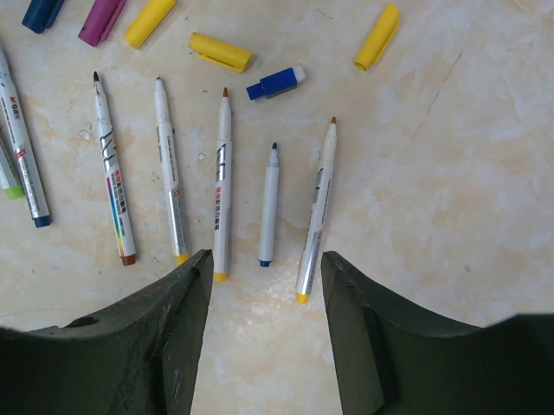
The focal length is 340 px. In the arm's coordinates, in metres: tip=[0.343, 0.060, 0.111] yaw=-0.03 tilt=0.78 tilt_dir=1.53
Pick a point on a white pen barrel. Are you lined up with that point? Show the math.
White pen barrel: at (272, 172)
Where the gripper would land if lowered vertically: (268, 227)
Error right in the picture: about 0.003 m
Error up in the picture: about 0.038 m
Picture right, in the arm's axes = (cos(yaw), sin(yaw)) = (cos(-0.03), sin(-0.03)) = (1.000, -0.030)
Picture up, in the arm's axes = (-sin(yaw), cos(yaw)) = (0.030, 1.000)
Move = error right * picture right + error up * picture up = 0.003 * (1.000, -0.030) + 0.038 * (0.030, 1.000) = (0.004, 0.038) m
Target = tip + move = (0.343, 0.060) + (0.004, 0.038) = (0.347, 0.098) m
Length of the move = sqrt(0.004^2 + 0.038^2) = 0.038 m
Lined up (within 0.02 m)? 0.038 >= 0.02, so no
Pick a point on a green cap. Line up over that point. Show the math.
Green cap: at (14, 192)
Where the gripper would land if lowered vertically: (268, 227)
Error right in the picture: about -0.180 m
Error up in the picture: about 0.024 m
Picture right, in the arm's axes = (cos(yaw), sin(yaw)) = (cos(-0.03), sin(-0.03)) = (1.000, -0.030)
Picture up, in the arm's axes = (-sin(yaw), cos(yaw)) = (0.030, 1.000)
Move = error right * picture right + error up * picture up = -0.180 * (1.000, -0.030) + 0.024 * (0.030, 1.000) = (-0.179, 0.029) m
Target = tip + move = (0.343, 0.060) + (-0.179, 0.029) = (0.164, 0.089) m
Length of the move = sqrt((-0.179)^2 + 0.029^2) = 0.181 m
Lined up before the move (within 0.02 m)? 0.181 >= 0.02, so no
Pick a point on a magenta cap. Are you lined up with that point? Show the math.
Magenta cap: at (102, 16)
Where the gripper would land if lowered vertically: (268, 227)
Error right in the picture: about -0.109 m
Error up in the picture: about 0.140 m
Picture right, in the arm's axes = (cos(yaw), sin(yaw)) = (cos(-0.03), sin(-0.03)) = (1.000, -0.030)
Picture up, in the arm's axes = (-sin(yaw), cos(yaw)) = (0.030, 1.000)
Move = error right * picture right + error up * picture up = -0.109 * (1.000, -0.030) + 0.140 * (0.030, 1.000) = (-0.105, 0.143) m
Target = tip + move = (0.343, 0.060) + (-0.105, 0.143) = (0.238, 0.203) m
Length of the move = sqrt((-0.105)^2 + 0.143^2) = 0.177 m
Lined up (within 0.02 m)? 0.177 >= 0.02, so no
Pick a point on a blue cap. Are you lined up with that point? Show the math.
Blue cap: at (41, 15)
Where the gripper would land if lowered vertically: (268, 227)
Error right in the picture: about -0.149 m
Error up in the picture: about 0.141 m
Picture right, in the arm's axes = (cos(yaw), sin(yaw)) = (cos(-0.03), sin(-0.03)) = (1.000, -0.030)
Picture up, in the arm's axes = (-sin(yaw), cos(yaw)) = (0.030, 1.000)
Move = error right * picture right + error up * picture up = -0.149 * (1.000, -0.030) + 0.141 * (0.030, 1.000) = (-0.145, 0.145) m
Target = tip + move = (0.343, 0.060) + (-0.145, 0.145) = (0.198, 0.205) m
Length of the move = sqrt((-0.145)^2 + 0.145^2) = 0.205 m
Lined up (within 0.02 m)? 0.205 >= 0.02, so no
